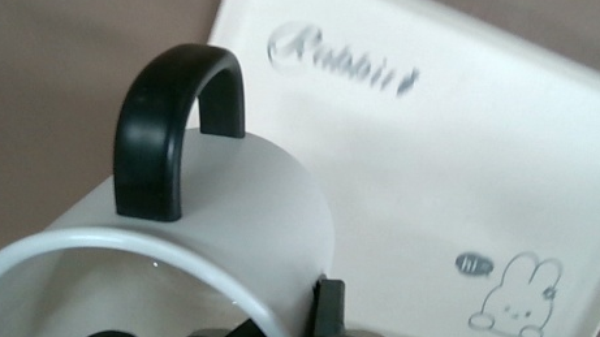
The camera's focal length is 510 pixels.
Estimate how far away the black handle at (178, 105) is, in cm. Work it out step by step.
Actual size ~ 4.3 cm
Endpoints: (178, 46), (178, 217)
Size in the image = 217 - 46 = 171 px
Depth = focal length * actual size / size in the image = 510 * 4.3 / 171 = 12.8 cm
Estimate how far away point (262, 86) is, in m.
0.278
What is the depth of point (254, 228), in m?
0.137
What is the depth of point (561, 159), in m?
0.319
